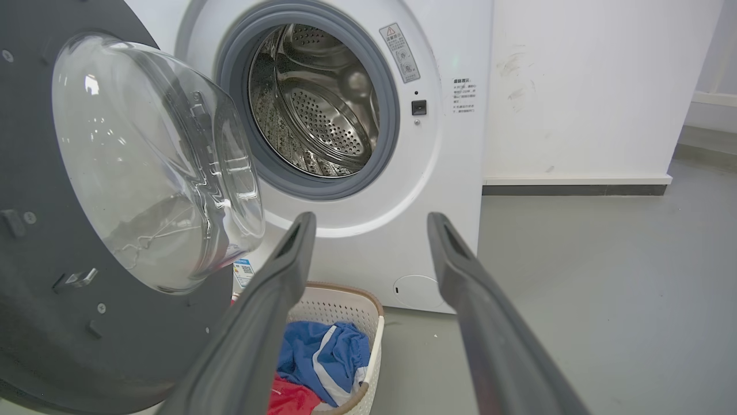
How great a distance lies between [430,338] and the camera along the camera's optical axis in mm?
621

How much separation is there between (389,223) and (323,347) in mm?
279

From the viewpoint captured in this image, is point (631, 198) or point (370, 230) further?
point (631, 198)

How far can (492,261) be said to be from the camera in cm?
79.2

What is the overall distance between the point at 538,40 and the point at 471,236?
26.71 inches

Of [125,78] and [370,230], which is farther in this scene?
[370,230]

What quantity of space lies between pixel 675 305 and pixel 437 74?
28.89 inches

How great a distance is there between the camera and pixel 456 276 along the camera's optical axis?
8.1 centimetres

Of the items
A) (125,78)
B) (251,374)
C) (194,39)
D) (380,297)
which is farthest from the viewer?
(380,297)

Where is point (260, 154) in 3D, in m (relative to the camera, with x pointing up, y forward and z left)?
(0.103, 0.592, 0.219)

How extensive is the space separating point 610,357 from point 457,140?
0.526m

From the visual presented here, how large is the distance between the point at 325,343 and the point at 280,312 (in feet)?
1.827

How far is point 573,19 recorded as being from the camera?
2.477 ft

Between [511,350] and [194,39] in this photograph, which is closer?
[511,350]

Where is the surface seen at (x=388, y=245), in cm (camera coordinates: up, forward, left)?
(-8.2, 56.9, -4.5)

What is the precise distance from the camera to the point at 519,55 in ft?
2.736

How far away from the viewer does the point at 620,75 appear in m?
0.790

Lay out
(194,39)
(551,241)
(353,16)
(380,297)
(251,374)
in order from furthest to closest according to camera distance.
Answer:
(551,241) > (380,297) > (194,39) > (353,16) > (251,374)

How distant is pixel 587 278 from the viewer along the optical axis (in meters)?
0.691

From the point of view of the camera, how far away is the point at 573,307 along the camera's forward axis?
2.074 feet

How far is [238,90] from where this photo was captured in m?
0.534

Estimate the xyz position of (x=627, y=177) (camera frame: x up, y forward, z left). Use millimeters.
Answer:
(88, 921, -878)

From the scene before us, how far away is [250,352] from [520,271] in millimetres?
824
